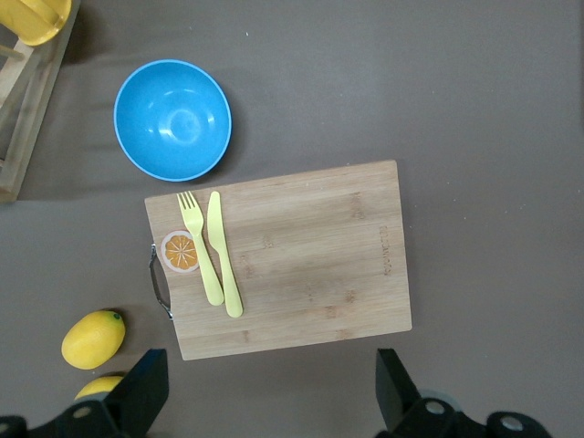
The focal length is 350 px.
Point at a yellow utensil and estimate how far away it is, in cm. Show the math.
Position in the image: (193, 219)
Edge pixels: (185, 191), (219, 304)
Size in pixels = √((219 − 185)² + (304 − 191)²) = 118 px
Real size ≈ 15.8 cm
Depth = focal length × real size / size in pixels = 350 × 15.8 / 118 = 46.9 cm
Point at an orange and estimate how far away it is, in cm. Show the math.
Position in the image: (177, 248)
Edge pixels: (173, 232), (183, 272)
Size in pixels = √((183 − 173)² + (272 − 232)²) = 41 px
Real size ≈ 5.5 cm
Depth = focal length × real size / size in pixels = 350 × 5.5 / 41 = 47.0 cm
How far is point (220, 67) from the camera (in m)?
0.44
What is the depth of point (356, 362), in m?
0.52
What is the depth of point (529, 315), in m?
0.50
